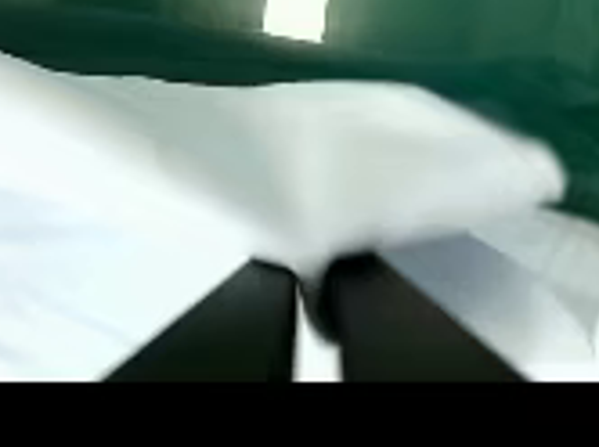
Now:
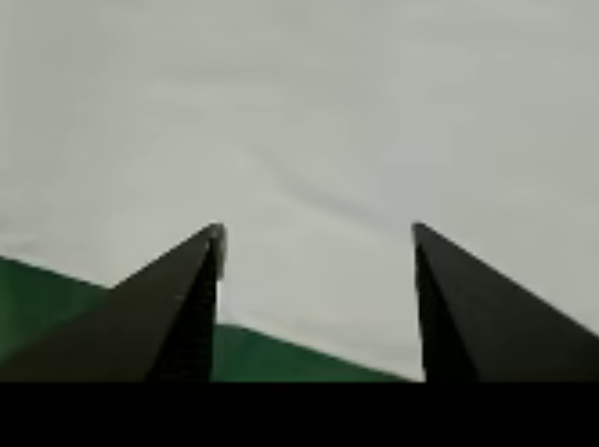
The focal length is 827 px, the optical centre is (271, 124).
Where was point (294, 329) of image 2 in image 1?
out of view
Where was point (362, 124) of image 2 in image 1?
out of view
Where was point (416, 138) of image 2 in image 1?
out of view
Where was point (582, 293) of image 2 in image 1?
out of view
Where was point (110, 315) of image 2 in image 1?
on the gripper
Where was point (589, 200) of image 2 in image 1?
out of view
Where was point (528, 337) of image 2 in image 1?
on the gripper
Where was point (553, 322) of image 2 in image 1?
on the gripper
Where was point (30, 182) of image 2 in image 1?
out of view
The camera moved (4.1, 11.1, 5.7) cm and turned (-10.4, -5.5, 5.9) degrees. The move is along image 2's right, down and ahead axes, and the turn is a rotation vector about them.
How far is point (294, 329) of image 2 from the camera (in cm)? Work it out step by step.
Same point in image 1: out of view, so can't triangulate
Depth by eye ≈ 36.7 cm
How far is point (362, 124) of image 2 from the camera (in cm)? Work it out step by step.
Same point in image 1: out of view, so can't triangulate
Depth by eye ≈ 31.9 cm
